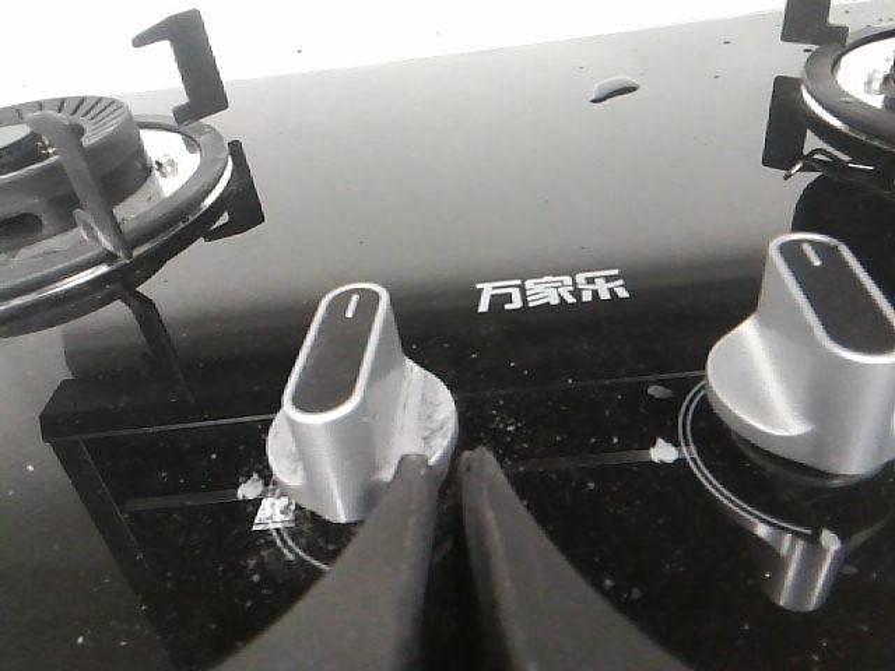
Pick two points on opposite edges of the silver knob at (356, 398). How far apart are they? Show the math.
Real size ~ 3.8 cm
Edge pixels: (267, 453), (415, 363)
Apparent size = sqrt((415 - 267)**2 + (453 - 363)**2) = 173 px
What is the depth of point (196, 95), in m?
0.385
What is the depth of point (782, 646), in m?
0.123
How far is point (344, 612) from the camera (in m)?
0.069
